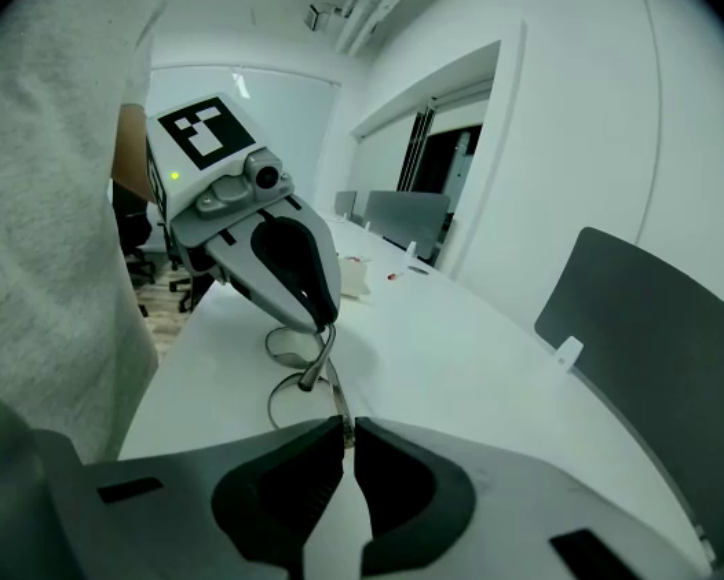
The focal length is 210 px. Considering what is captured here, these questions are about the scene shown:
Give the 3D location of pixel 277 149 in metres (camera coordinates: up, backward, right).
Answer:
(1.663, -2.115, -0.952)

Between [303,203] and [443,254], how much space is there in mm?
707

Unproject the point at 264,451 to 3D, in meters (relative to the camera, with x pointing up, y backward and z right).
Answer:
(-0.056, -0.056, -0.034)

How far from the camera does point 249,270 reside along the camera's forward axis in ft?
0.438

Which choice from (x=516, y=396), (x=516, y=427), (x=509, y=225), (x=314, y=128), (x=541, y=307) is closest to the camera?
(x=516, y=427)

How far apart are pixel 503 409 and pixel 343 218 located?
186.3 centimetres

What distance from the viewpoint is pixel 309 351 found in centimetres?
18.4

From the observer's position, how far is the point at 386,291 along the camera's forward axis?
389mm

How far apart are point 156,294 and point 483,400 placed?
6.969ft

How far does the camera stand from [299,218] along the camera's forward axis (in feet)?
0.559

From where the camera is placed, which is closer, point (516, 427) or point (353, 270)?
point (516, 427)

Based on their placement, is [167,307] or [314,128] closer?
[167,307]

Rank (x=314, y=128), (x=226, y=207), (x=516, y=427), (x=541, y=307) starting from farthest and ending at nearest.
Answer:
(x=314, y=128) → (x=541, y=307) → (x=516, y=427) → (x=226, y=207)

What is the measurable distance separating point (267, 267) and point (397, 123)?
205.5cm

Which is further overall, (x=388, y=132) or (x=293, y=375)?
(x=388, y=132)

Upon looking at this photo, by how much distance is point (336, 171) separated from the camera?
2.450 metres

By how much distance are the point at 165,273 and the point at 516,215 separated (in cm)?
263.3

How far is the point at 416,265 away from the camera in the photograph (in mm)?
702

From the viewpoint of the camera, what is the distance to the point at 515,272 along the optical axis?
536 mm

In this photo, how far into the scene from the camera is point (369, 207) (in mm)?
1368

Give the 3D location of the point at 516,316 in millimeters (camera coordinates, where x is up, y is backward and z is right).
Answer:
(-64, -515, 436)

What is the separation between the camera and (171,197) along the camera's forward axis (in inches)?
3.54

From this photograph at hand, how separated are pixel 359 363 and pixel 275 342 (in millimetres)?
83
